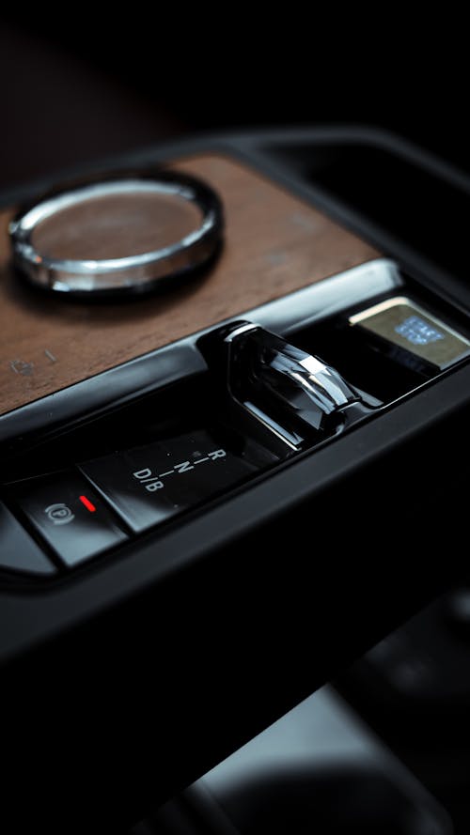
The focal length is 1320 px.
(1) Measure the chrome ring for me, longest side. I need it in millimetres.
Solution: 64
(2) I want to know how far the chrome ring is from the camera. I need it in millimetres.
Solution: 394
